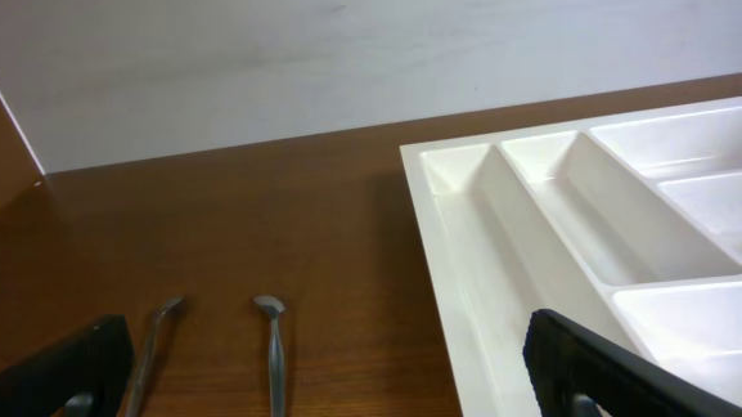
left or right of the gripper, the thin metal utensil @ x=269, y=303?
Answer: The answer is left.
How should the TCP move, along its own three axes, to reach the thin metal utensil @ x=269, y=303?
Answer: It's 2.0 inches to the left, 6.2 inches down and 7.4 inches forward in the gripper's frame.
